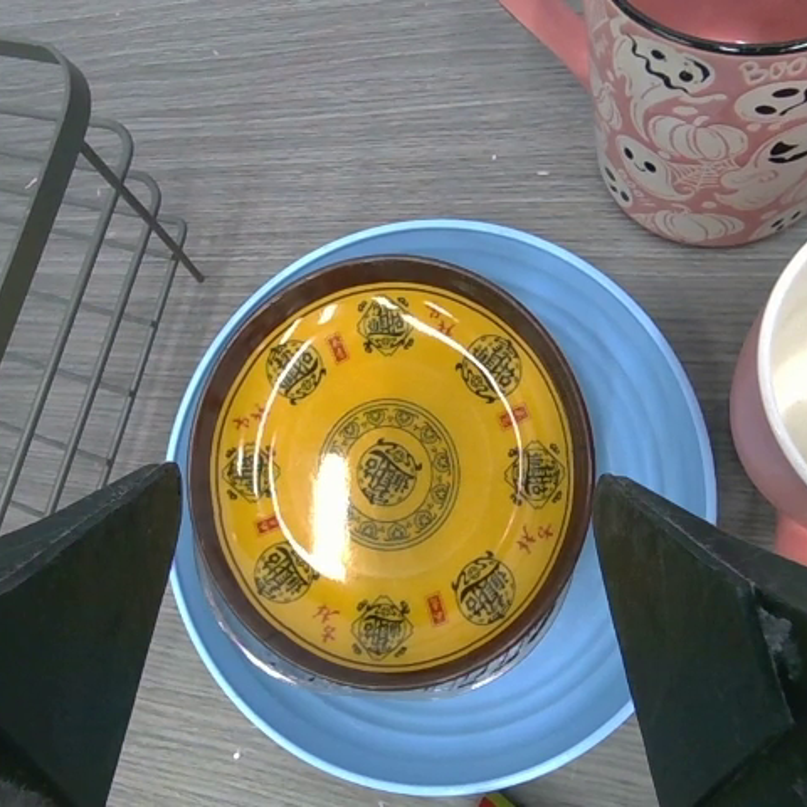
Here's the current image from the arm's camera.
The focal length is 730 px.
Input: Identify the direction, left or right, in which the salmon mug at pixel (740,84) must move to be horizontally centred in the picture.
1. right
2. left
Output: 2
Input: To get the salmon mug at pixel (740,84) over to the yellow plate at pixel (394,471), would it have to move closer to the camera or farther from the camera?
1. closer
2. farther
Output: 2
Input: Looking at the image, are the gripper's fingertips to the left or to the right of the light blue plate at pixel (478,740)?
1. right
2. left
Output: 2
